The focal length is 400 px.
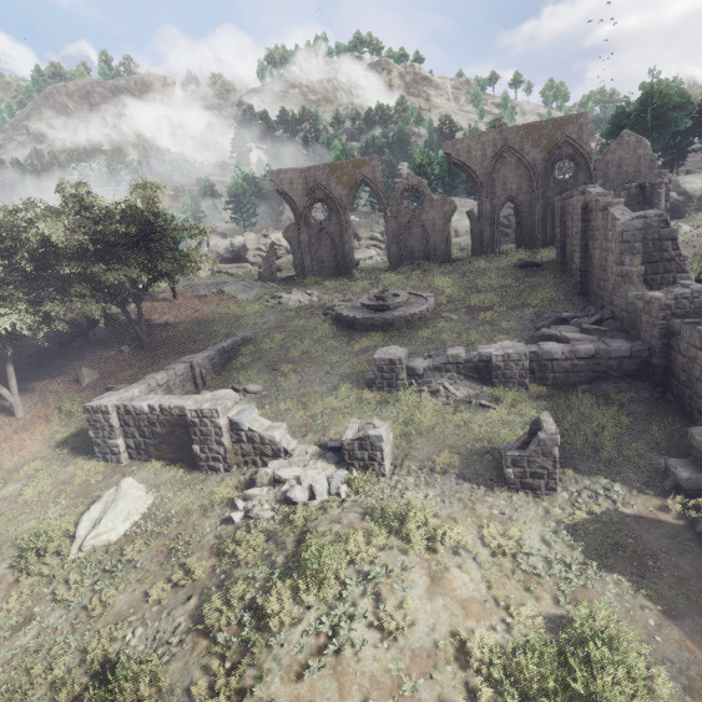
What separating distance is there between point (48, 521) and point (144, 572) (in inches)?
193

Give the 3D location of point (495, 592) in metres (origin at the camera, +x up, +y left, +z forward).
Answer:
(-5.07, -3.03, 8.74)

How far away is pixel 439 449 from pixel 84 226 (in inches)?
779

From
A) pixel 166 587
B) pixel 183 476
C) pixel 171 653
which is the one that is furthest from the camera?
pixel 183 476

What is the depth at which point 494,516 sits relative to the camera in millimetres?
10687

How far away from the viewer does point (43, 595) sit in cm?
1052

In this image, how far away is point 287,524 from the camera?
35.5 feet

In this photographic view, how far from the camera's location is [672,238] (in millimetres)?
16629

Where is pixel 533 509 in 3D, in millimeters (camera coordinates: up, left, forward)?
(-4136, -4776, 10839)

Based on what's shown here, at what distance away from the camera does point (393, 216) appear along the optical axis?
111 feet

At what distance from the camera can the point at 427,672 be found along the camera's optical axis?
7471 millimetres

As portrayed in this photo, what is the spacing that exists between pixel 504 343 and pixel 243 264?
42.1 meters

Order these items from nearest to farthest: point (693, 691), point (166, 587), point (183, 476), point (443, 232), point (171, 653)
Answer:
point (693, 691) → point (171, 653) → point (166, 587) → point (183, 476) → point (443, 232)

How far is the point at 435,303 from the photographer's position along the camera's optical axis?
83.2 ft

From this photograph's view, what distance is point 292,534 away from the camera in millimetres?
10252

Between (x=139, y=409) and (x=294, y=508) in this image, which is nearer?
(x=294, y=508)

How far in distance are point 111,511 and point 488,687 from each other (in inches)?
430

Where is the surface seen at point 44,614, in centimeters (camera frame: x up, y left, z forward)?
(-645, 756, 996)

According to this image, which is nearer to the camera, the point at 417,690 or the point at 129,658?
the point at 417,690

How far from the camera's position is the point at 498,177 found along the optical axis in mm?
32288

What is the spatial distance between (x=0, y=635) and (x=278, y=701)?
7.80 metres

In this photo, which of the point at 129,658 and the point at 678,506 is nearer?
the point at 129,658

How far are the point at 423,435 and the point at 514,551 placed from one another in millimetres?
4712
